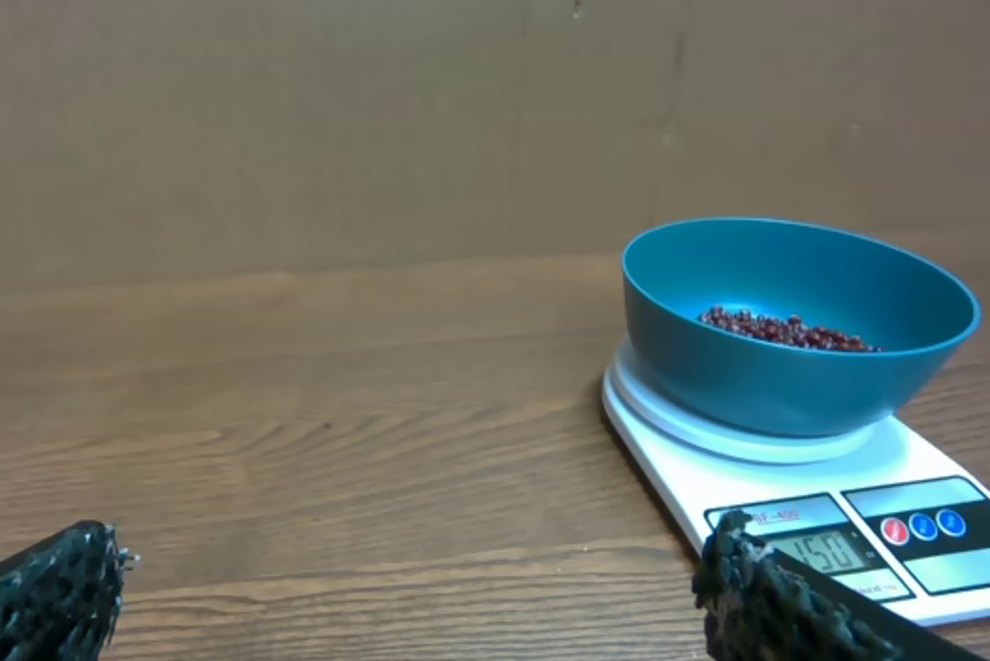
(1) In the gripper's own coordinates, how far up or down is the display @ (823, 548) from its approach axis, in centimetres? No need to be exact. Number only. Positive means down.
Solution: 14
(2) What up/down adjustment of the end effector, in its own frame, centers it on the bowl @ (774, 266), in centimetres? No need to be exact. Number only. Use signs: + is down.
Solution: 6
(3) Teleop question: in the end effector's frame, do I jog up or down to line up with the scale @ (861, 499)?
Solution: down
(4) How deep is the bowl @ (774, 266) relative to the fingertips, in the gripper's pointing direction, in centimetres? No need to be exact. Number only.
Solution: 31
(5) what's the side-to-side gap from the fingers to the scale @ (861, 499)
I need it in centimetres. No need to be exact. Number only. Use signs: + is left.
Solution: -22
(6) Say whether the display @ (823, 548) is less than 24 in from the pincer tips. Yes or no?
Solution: Yes.
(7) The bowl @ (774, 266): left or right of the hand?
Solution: right
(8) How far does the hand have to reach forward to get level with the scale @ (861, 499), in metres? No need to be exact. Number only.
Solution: 0.16
